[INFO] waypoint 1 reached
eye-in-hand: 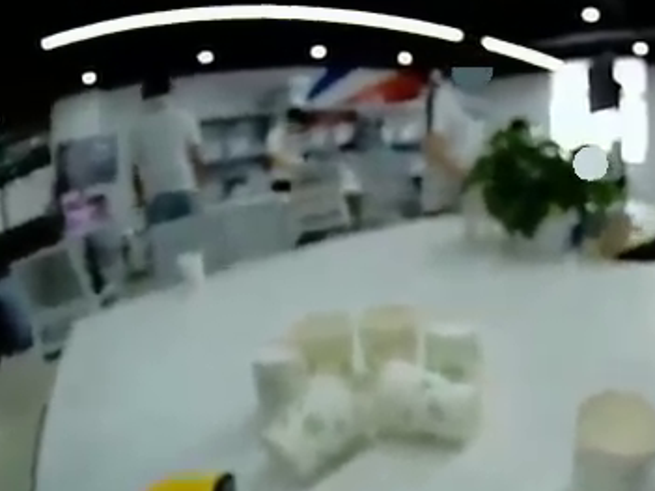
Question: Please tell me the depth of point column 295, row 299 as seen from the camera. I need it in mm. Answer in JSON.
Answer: {"answer_mm": 793}

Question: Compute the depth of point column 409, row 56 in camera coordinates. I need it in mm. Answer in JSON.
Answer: {"answer_mm": 5431}

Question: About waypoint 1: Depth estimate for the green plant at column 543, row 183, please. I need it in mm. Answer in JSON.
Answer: {"answer_mm": 755}

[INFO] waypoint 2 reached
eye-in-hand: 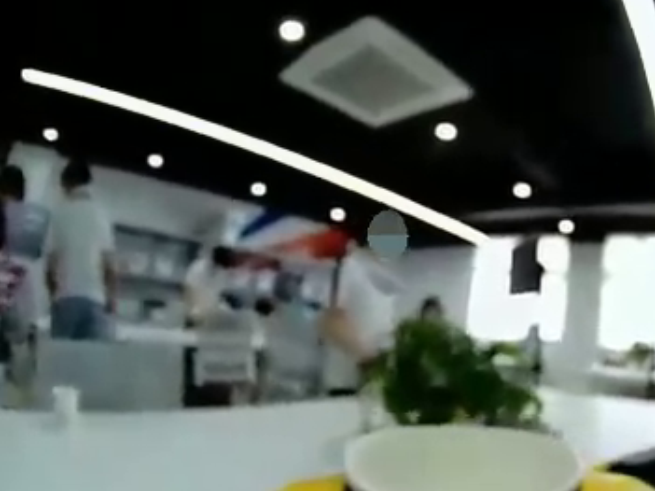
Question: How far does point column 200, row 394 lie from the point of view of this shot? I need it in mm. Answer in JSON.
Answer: {"answer_mm": 2883}

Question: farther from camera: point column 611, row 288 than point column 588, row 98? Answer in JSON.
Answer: {"answer": true}

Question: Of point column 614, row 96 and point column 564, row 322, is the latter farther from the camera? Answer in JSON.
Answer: {"answer": true}

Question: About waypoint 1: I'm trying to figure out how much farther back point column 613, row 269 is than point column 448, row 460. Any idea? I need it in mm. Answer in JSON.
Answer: {"answer_mm": 389}

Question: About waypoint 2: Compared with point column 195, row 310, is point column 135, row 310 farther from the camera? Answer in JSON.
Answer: {"answer": true}

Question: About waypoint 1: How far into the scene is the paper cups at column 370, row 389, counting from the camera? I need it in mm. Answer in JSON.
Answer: {"answer_mm": 340}

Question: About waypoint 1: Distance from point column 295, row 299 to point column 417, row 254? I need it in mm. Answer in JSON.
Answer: {"answer_mm": 363}

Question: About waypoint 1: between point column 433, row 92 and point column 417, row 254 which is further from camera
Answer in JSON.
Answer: {"answer": "point column 433, row 92"}

